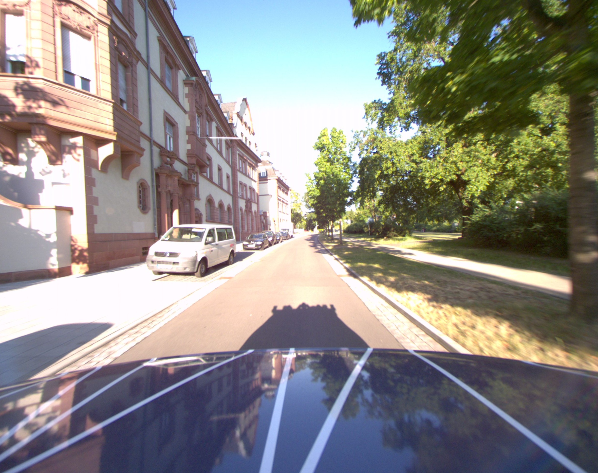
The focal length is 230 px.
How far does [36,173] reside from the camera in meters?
7.91

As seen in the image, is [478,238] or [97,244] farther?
[478,238]

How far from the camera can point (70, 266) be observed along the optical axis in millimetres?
8151

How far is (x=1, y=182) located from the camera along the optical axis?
7705mm

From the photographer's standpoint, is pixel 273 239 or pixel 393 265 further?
pixel 273 239

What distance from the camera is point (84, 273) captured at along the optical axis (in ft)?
27.1

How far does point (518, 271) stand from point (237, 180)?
103 ft

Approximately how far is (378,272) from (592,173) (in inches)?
398

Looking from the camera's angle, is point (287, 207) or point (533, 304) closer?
point (533, 304)

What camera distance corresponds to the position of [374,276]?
35.4 ft

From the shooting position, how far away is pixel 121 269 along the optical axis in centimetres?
1005

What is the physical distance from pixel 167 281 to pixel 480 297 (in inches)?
405

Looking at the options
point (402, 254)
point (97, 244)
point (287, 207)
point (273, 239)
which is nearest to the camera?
point (97, 244)

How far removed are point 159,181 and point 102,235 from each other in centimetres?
514

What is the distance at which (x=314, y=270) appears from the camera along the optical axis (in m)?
13.7

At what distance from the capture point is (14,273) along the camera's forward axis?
7.15m

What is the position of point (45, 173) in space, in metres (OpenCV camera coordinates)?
(-9.11, -2.26, 7.96)

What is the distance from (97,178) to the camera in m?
8.97

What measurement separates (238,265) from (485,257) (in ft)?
39.4

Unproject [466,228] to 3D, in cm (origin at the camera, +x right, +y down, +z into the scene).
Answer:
(1080, -50, 1526)

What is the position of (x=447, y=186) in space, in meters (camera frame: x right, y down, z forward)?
(7.33, -2.48, 11.66)

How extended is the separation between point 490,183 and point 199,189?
67.3ft

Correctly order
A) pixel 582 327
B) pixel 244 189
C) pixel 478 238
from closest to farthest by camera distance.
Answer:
1. pixel 582 327
2. pixel 478 238
3. pixel 244 189
